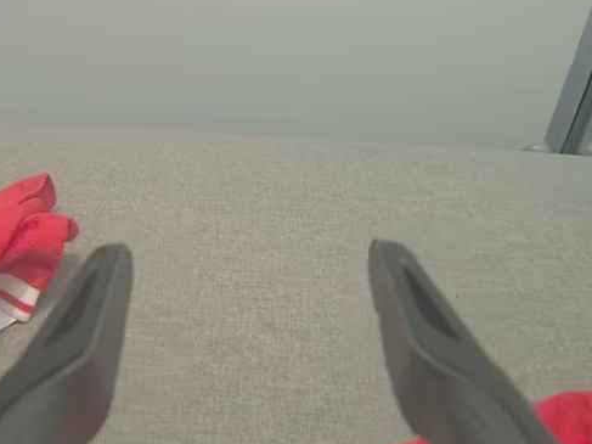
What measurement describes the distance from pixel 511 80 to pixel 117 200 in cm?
54.0

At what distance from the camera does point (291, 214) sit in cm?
34.7

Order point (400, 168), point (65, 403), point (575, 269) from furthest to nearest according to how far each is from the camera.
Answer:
point (400, 168) → point (575, 269) → point (65, 403)

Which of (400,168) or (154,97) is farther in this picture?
(154,97)

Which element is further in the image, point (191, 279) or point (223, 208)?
point (223, 208)

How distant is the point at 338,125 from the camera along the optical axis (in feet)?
2.415

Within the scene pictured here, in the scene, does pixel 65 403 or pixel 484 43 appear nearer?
pixel 65 403

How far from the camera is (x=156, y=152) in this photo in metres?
0.420

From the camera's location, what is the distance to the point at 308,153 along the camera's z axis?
17.04 inches

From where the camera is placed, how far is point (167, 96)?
27.92 inches

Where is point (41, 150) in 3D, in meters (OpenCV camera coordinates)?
(-0.180, -0.050, 0.411)

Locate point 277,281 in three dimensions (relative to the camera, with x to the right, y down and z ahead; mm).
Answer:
(-10, 30, 295)

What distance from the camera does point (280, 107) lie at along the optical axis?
724mm

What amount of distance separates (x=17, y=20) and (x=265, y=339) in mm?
563

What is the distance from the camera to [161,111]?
718 millimetres

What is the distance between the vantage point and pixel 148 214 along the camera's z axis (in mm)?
339

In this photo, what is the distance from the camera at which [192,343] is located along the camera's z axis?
0.258 m

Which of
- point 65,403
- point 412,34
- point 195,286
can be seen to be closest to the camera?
point 65,403

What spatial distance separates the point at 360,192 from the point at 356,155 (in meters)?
0.069

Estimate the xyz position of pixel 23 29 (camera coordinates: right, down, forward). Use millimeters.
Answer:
(-309, -217, 654)

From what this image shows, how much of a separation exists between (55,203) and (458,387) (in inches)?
12.37

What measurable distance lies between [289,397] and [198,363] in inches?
1.61
